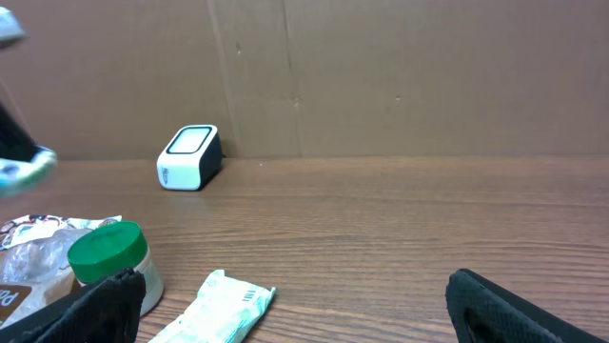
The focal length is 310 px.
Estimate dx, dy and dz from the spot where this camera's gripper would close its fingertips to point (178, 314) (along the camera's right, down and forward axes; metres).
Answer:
(-0.127, 0.115, 0.222)

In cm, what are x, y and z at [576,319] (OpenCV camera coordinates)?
(23.9, 13.0, 26.7)

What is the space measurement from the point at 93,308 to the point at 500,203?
1.599 feet

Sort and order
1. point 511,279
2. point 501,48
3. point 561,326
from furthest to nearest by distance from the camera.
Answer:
point 501,48 > point 511,279 > point 561,326

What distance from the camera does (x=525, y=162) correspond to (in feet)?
1.734

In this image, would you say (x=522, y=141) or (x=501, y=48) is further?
(x=522, y=141)

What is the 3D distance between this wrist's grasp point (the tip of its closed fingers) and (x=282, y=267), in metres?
0.282

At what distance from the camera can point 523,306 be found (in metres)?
0.068

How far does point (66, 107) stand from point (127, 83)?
206 mm

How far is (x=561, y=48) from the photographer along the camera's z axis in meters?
0.477

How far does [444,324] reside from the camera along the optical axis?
10.88 inches

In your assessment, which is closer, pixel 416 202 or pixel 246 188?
pixel 416 202

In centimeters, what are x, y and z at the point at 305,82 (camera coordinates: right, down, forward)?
(0.8, -16.7, 58.9)

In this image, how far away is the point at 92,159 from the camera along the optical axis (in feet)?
2.630

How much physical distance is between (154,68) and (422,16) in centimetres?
53.1

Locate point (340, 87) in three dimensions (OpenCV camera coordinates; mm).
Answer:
(72, -155, 579)

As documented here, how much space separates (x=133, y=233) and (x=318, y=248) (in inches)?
8.23

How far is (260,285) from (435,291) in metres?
0.184

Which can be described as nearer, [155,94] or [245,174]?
[245,174]

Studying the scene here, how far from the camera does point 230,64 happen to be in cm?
60.8

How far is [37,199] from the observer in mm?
608

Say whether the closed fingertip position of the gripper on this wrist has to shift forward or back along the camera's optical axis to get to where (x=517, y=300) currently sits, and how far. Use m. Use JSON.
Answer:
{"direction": "back", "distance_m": 0.024}

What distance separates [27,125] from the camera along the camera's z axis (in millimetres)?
805

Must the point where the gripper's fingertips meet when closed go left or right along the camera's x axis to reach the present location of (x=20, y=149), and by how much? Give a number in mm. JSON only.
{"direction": "left", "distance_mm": 237}

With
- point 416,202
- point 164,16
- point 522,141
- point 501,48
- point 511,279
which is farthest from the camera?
point 164,16

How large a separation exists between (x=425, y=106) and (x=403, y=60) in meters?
0.092

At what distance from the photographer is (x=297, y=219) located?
1.478ft
